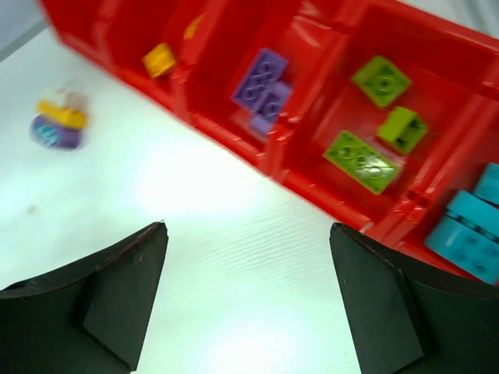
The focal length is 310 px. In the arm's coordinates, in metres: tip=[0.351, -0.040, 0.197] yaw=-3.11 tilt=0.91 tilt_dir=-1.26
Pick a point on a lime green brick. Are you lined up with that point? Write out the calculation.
Lime green brick: at (371, 169)
Where the gripper would land if lowered vertically: (309, 206)
Gap right in the image ~ 0.062 m
Gap up in the image ~ 0.037 m
Image right, in the arm's axes = (cos(yaw), sin(yaw)) = (cos(-3.11), sin(-3.11)) = (-1.000, -0.032)
Image up, in the arm's axes = (-sin(yaw), cos(yaw)) = (0.032, -1.000)
Move = gap right * image right + gap up * image up = 0.062 * (-1.000, -0.032) + 0.037 * (0.032, -1.000) = (-0.061, -0.039) m
New position = tip + move = (0.351, -0.040) + (-0.061, -0.039) = (0.290, -0.079) m
Length of the move = sqrt((-0.061)**2 + (-0.039)**2) = 0.072 m
Lined up (within 0.02 m)? 0.072 >= 0.02, so no
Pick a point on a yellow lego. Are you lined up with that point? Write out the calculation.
Yellow lego: at (158, 61)
Where the gripper would land if lowered vertically: (309, 206)
Gap right in the image ~ -0.177 m
Gap up in the image ~ 0.175 m
Image right, in the arm's axes = (cos(yaw), sin(yaw)) = (cos(-3.11), sin(-3.11)) = (-1.000, -0.032)
Image up, in the arm's axes = (-sin(yaw), cos(yaw)) = (0.032, -1.000)
Move = gap right * image right + gap up * image up = -0.177 * (-1.000, -0.032) + 0.175 * (0.032, -1.000) = (0.183, -0.169) m
New position = tip + move = (0.351, -0.040) + (0.183, -0.169) = (0.534, -0.209) m
Length of the move = sqrt(0.183**2 + (-0.169)**2) = 0.249 m
Lined up (within 0.02 m)? 0.249 >= 0.02, so no
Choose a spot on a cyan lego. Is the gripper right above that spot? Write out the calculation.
Cyan lego: at (458, 243)
Where the gripper would land if lowered vertically: (309, 206)
Gap right in the image ~ 0.129 m
Gap up in the image ~ -0.027 m
Image right, in the arm's axes = (cos(yaw), sin(yaw)) = (cos(-3.11), sin(-3.11)) = (-1.000, -0.032)
Image up, in the arm's axes = (-sin(yaw), cos(yaw)) = (0.032, -1.000)
Move = gap right * image right + gap up * image up = 0.129 * (-1.000, -0.032) + (-0.027) * (0.032, -1.000) = (-0.130, 0.023) m
New position = tip + move = (0.351, -0.040) + (-0.130, 0.023) = (0.221, -0.017) m
Length of the move = sqrt((-0.130)**2 + 0.023**2) = 0.132 m
Lined up (within 0.02 m)? 0.132 >= 0.02, so no
